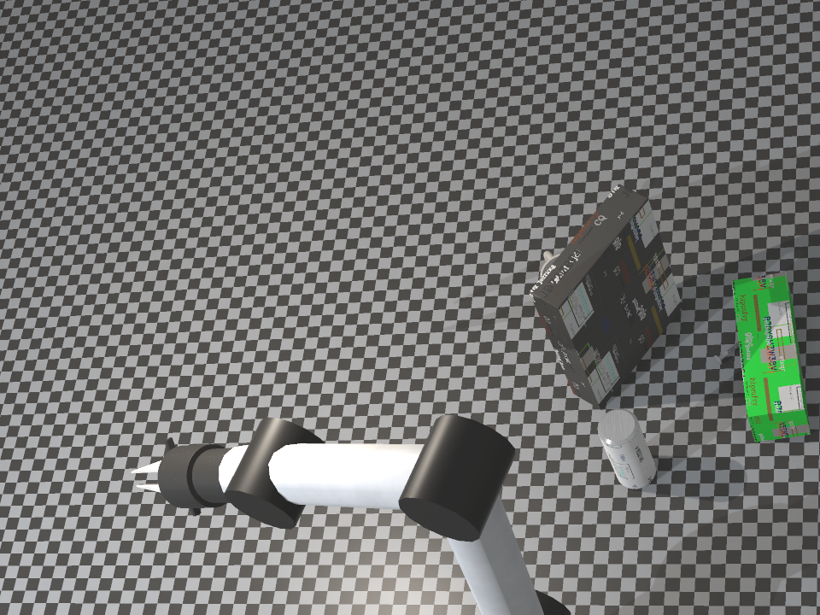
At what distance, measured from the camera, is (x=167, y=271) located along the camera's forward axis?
116.09 inches

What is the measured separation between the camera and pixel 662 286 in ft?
8.444

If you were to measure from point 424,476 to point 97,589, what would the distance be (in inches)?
37.43

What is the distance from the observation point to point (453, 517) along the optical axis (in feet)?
6.125

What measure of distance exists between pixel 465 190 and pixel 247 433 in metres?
0.494

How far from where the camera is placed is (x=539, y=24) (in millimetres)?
2998

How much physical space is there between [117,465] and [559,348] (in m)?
0.707

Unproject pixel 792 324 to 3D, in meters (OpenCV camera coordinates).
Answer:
(0.503, 0.022, 2.503)

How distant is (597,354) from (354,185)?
0.588 meters

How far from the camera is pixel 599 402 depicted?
2.585 m

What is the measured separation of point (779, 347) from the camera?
2.490m

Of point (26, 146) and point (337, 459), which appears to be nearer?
point (337, 459)

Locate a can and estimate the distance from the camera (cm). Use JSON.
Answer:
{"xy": [627, 448], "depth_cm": 242.5}

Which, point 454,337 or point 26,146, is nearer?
point 454,337

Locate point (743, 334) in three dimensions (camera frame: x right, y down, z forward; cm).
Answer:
(44.1, 3.6, 251.5)

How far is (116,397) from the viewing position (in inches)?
112.12

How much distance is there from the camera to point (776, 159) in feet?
8.972

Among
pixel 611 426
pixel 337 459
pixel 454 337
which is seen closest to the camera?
pixel 337 459
